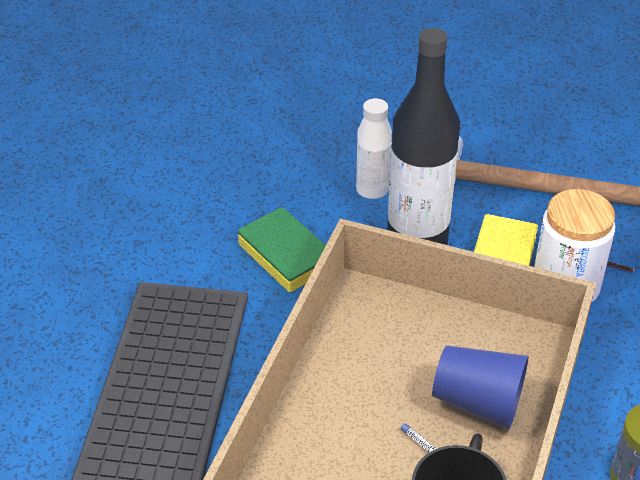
(1) depth of the cup at [481, 382]
Solution: approximately 3.9 ft
(2) Estimate, in the real 3D scene, the distance from the cup at [481, 382] to the keyboard at [164, 386].
Solution: approximately 1.1 ft
(3) Of pixel [546, 302] and the mug at [459, 463], which is a longer way from the camera?
Solution: pixel [546, 302]
